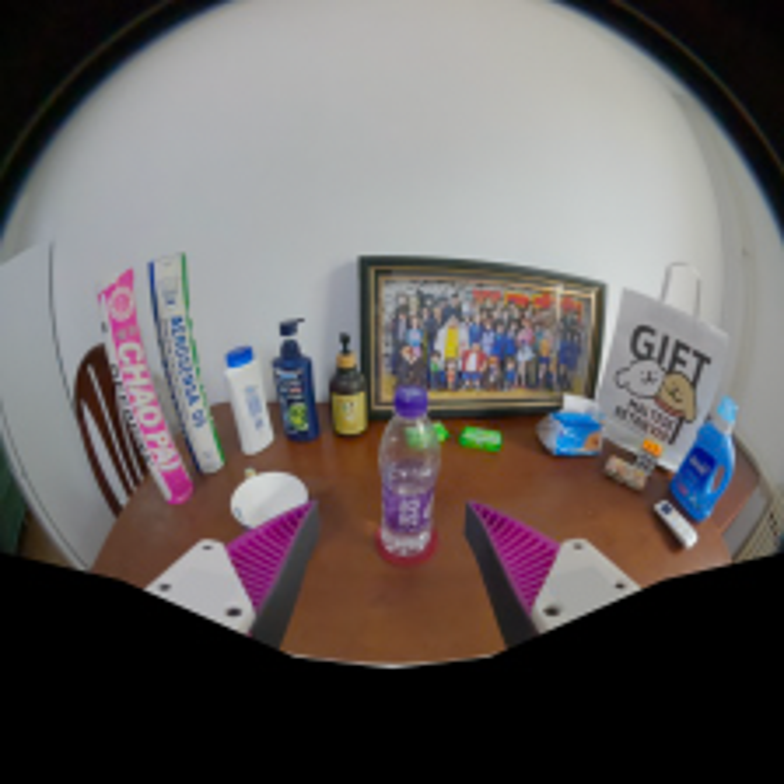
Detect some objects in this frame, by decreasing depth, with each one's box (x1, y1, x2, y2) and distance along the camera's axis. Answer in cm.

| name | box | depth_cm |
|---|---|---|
| framed group photo | [360, 256, 606, 416] | 63.7 |
| blue tissue pack | [536, 410, 602, 455] | 53.8 |
| dark blue pump bottle | [273, 318, 318, 441] | 51.7 |
| white shampoo bottle | [224, 346, 273, 455] | 48.8 |
| white bowl | [231, 472, 308, 528] | 35.1 |
| clear plastic water bottle | [378, 385, 441, 560] | 28.9 |

